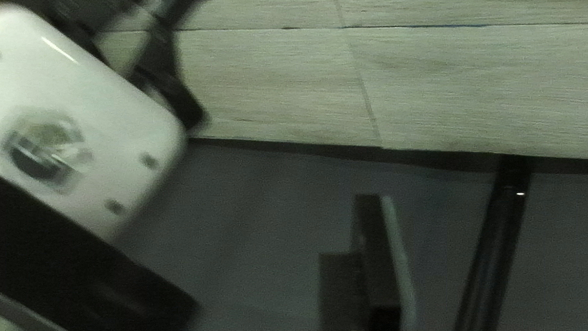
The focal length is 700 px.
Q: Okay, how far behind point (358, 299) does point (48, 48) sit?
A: about 7.2 inches
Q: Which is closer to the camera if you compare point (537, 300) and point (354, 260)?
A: point (354, 260)
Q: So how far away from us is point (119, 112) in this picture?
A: about 12.4 inches
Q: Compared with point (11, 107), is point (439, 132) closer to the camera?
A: nope
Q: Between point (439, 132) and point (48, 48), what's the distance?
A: about 18.4 inches
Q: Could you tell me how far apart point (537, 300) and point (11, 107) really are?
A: about 20.3 inches
